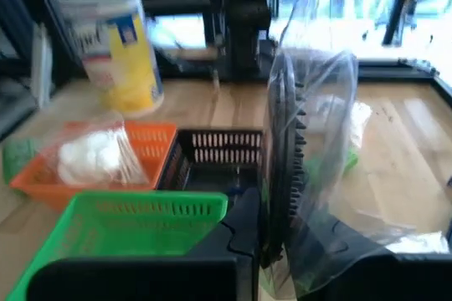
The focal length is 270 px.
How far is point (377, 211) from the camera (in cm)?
31.2
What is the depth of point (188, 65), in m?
0.551
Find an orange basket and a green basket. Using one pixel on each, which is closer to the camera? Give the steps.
Orange basket: at (151, 136), depth: about 35.4 cm
Green basket: at (113, 224), depth: about 28.7 cm
Comparison: 28.7 < 35.4
Closer to the camera: green basket
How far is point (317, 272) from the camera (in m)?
0.064
